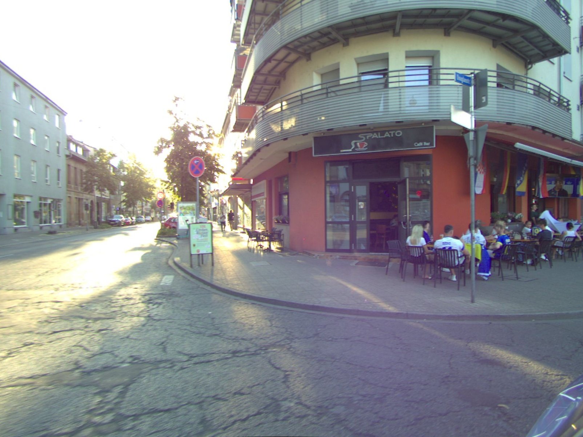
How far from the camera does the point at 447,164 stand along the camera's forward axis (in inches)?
442

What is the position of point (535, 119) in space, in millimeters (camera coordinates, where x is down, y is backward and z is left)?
(-2696, -10436, -6911)

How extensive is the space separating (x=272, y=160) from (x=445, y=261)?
10.3 m

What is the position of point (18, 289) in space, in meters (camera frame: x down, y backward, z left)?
(1.41, -7.27, 5.60)

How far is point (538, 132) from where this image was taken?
11.8 meters

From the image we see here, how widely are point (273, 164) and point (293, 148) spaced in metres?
4.43

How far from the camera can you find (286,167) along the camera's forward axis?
1497cm

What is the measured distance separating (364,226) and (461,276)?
4791 millimetres

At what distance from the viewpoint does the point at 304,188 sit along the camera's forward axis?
13.0 m

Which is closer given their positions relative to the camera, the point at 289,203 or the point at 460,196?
the point at 460,196

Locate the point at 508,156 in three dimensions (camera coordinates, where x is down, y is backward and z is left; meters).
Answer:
(-2.01, -12.33, -7.28)

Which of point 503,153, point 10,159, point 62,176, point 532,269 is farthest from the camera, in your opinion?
point 62,176

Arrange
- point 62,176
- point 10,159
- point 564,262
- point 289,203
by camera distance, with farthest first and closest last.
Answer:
point 62,176
point 10,159
point 289,203
point 564,262

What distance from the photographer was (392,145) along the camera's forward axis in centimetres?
1026

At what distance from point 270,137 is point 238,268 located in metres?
4.59

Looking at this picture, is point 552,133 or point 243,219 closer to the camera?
point 552,133

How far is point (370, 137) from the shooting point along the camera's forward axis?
10451 millimetres

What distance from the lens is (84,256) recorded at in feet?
44.0

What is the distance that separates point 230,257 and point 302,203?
3.22 meters

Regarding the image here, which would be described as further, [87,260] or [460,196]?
[87,260]

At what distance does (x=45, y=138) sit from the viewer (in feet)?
122

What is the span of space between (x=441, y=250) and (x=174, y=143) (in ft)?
78.3

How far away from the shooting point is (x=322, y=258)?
11194mm
